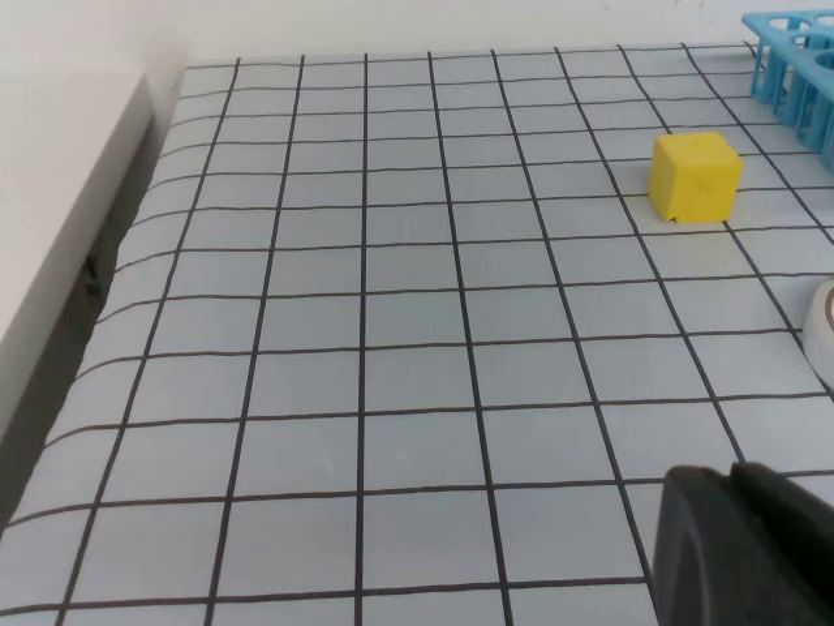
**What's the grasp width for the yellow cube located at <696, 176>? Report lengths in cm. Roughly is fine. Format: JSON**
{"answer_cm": 5}

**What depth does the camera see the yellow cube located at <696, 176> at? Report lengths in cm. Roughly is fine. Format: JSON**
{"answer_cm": 44}

